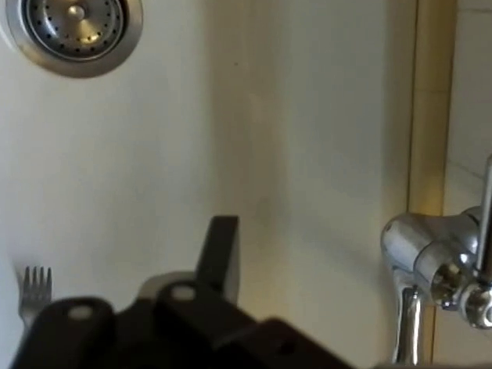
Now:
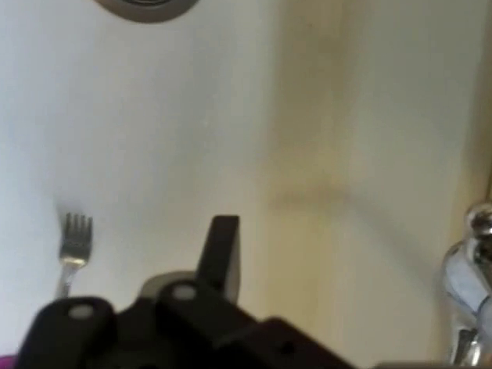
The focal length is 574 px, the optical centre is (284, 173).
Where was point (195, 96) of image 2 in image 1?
[138, 139]
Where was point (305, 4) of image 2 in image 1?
[228, 46]
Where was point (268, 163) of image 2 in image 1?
[212, 192]
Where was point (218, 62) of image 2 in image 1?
[155, 105]
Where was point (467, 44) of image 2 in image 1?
[373, 64]
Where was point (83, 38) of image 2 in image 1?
[25, 98]
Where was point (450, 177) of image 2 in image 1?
[375, 178]
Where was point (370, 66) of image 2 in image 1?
[293, 94]
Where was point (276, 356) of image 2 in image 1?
on the gripper
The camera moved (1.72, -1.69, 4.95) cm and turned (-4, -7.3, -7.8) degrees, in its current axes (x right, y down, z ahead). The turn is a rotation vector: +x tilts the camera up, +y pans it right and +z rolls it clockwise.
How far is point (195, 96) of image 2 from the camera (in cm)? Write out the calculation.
In image 1: (138, 139)
Lens distortion: small
Corrected for the turn = (138, 139) rotated by (4, 7.3, 7.8) degrees = (221, 86)
Disparity in x = 221 − 195 = 26 px
Pixels from centre = 221 − 284 = -63 px
Depth = (focal length × move right − pixels from centre × move ahead) ÷ disparity = (574 × 1.72 − (-63) × 4.95) ÷ 26 = (987.28 − (-311.85)) ÷ 26 = 1299.13 ÷ 26 = 50.0 cm
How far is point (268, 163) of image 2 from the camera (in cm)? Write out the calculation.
In image 1: (212, 192)
Lens distortion: small
Corrected for the turn = (212, 192) rotated by (4, 7.3, 7.8) degrees = (286, 147)
Disparity in x = 286 − 268 = 18 px
Pixels from centre = 286 − 284 = 2 px
Depth = (focal length × move right − pixels from centre × move ahead) ÷ disparity = (574 × 1.72 − 2 × 4.95) ÷ 18 = (987.28 − 9.9) ÷ 18 = 977.38 ÷ 18 = 54.3 cm
